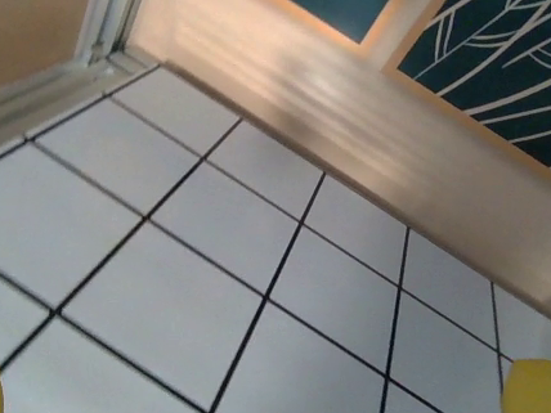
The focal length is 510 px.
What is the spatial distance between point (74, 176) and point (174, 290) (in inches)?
4.24

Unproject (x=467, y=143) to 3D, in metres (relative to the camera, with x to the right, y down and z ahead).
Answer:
(0.186, -0.061, 0.505)

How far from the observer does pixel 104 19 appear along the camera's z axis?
513mm

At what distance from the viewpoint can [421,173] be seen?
0.530 metres

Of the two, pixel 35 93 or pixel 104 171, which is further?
pixel 35 93

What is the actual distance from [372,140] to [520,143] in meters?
0.137

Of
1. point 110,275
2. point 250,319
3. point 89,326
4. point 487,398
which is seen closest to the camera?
point 89,326

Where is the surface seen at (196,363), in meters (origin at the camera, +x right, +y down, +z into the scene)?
(-0.045, 0.089, 0.288)

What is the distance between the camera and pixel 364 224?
0.483 m

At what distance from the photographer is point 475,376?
1.324 ft

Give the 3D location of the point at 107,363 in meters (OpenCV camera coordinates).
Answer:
(-0.088, 0.082, 0.261)

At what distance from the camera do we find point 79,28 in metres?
0.501

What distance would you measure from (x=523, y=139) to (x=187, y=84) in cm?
32.7

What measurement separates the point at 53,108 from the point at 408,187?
0.353 m

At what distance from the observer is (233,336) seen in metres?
0.315

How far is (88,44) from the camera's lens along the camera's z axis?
0.512 metres

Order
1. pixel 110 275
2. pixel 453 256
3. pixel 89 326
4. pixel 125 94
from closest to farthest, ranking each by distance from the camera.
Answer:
pixel 89 326, pixel 110 275, pixel 125 94, pixel 453 256

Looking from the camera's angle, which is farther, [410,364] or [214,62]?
[214,62]

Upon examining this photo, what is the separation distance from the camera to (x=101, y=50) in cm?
52.0

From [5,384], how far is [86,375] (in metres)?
0.038

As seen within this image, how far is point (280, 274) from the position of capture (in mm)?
376

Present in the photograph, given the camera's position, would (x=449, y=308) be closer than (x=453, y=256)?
Yes

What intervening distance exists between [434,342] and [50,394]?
28.9 centimetres
